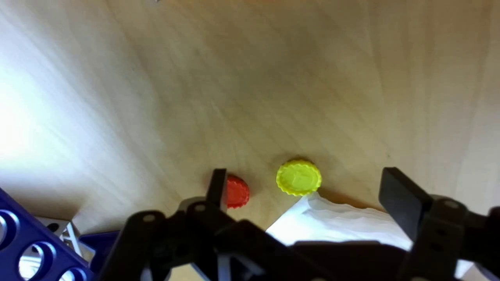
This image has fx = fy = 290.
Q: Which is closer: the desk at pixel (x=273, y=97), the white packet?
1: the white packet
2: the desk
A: 2
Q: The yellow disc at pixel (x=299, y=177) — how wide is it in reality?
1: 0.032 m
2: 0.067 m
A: 1
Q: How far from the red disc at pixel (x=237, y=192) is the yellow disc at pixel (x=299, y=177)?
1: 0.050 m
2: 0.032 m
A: 1
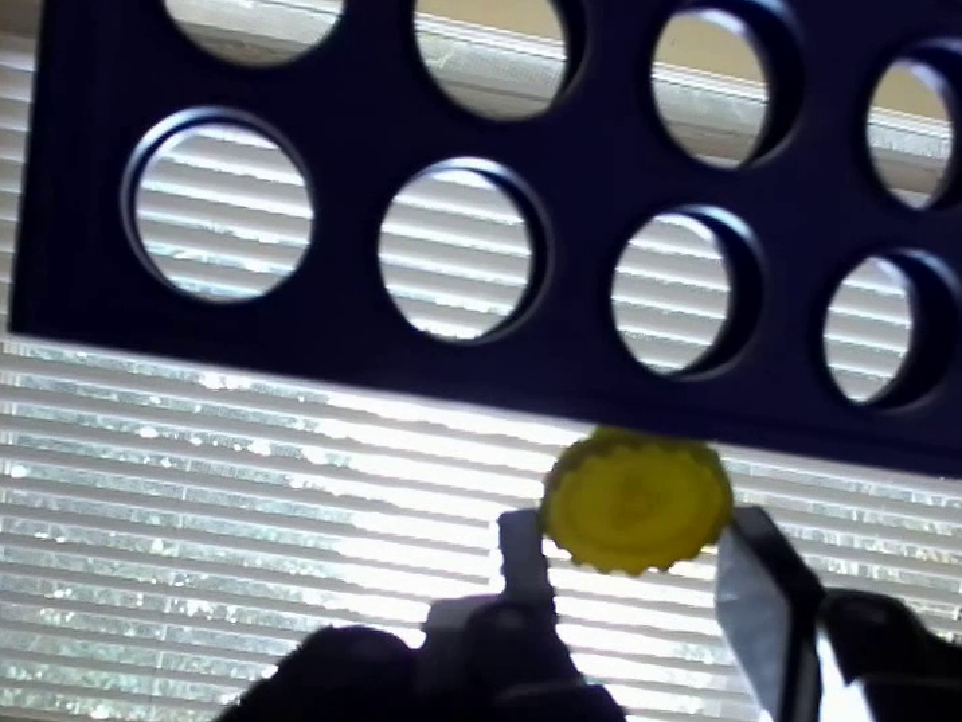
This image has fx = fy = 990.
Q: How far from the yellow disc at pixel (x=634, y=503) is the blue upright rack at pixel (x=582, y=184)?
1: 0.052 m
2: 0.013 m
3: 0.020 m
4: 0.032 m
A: 1
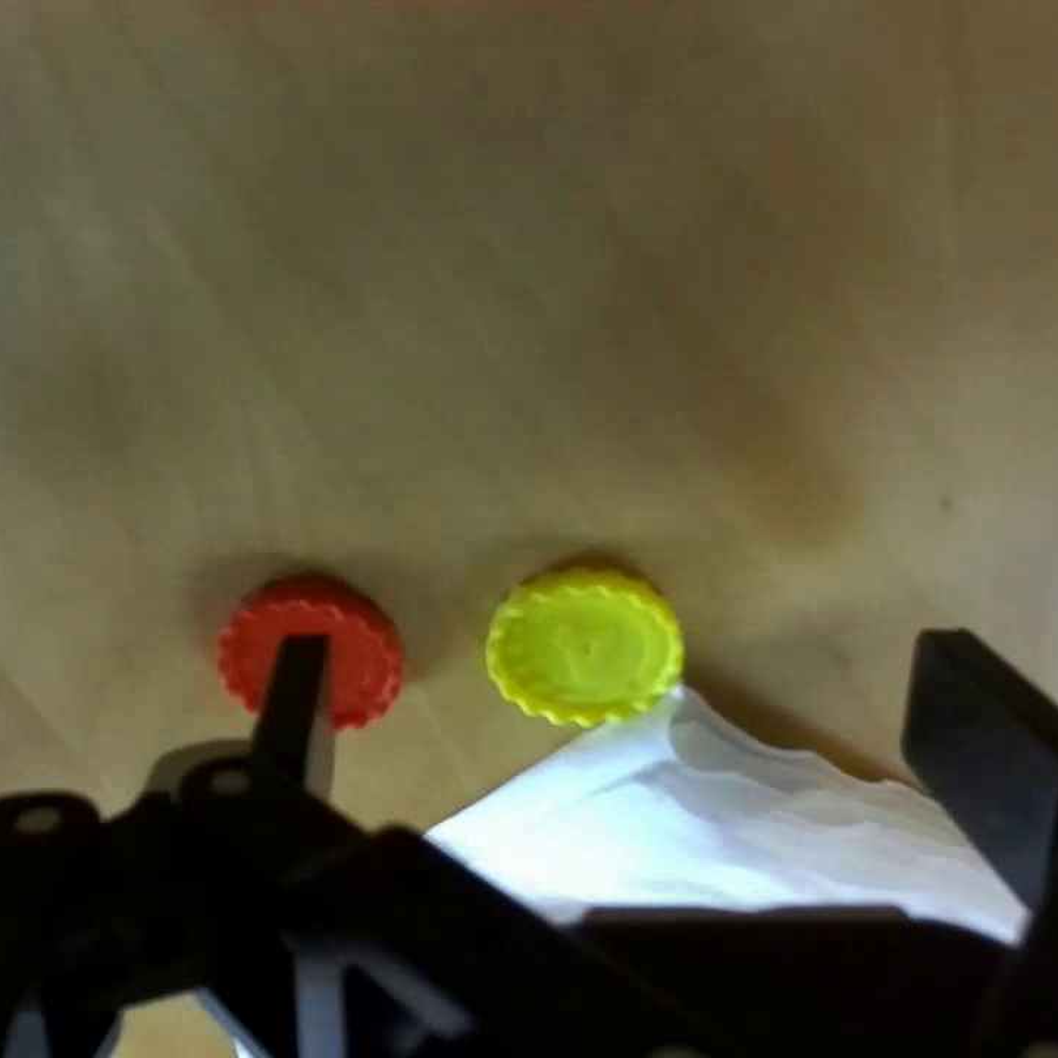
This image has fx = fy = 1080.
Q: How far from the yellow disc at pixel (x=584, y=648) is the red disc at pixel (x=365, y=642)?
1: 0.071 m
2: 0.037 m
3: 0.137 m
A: 2
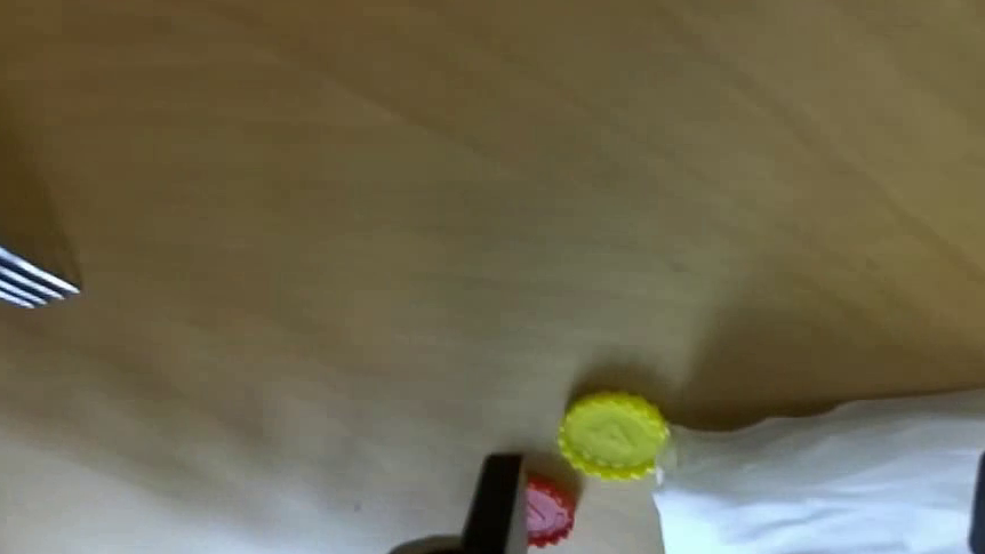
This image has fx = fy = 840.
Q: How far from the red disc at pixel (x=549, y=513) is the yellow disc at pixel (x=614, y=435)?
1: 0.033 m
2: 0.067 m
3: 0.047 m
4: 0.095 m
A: 3
